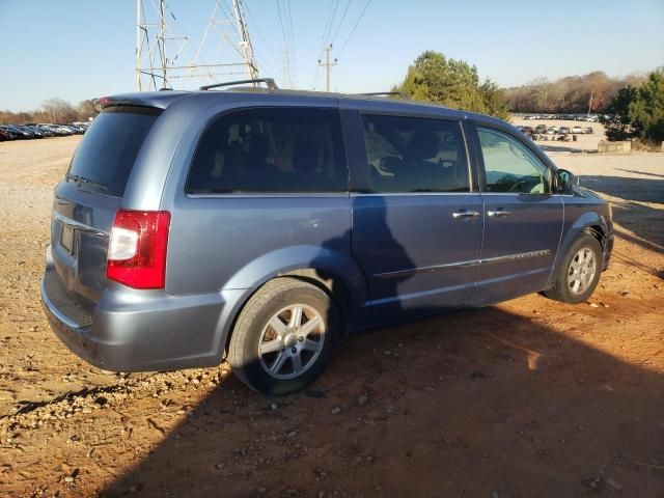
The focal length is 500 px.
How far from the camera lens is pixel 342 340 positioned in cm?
380

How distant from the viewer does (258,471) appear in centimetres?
252

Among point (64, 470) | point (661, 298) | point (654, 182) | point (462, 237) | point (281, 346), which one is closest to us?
point (64, 470)

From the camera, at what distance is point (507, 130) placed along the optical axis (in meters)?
4.24

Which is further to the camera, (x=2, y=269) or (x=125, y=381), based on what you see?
(x=2, y=269)

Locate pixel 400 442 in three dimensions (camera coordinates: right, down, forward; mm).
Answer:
(385, 1079, 2766)

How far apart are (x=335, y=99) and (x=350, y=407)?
6.58 ft

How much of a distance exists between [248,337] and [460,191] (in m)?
1.96

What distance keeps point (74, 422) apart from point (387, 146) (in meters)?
2.62

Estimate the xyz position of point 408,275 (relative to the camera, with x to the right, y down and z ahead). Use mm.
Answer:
(546, 189, 3551)

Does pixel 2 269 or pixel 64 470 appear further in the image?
pixel 2 269

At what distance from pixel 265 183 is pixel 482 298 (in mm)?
2189

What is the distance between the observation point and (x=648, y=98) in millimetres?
39094

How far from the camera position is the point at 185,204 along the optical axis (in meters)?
2.61

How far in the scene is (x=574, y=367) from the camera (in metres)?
3.64

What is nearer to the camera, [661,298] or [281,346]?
[281,346]

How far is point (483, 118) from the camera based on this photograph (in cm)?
408

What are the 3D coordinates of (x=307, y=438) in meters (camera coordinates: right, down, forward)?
(-0.14, 1.07, 2.79)

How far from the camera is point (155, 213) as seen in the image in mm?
2543

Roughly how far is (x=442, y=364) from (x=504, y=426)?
81cm

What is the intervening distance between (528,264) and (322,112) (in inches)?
92.2

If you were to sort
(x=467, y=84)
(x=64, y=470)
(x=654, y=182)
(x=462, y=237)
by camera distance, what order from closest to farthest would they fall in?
(x=64, y=470) → (x=462, y=237) → (x=654, y=182) → (x=467, y=84)

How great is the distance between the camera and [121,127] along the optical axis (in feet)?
9.64
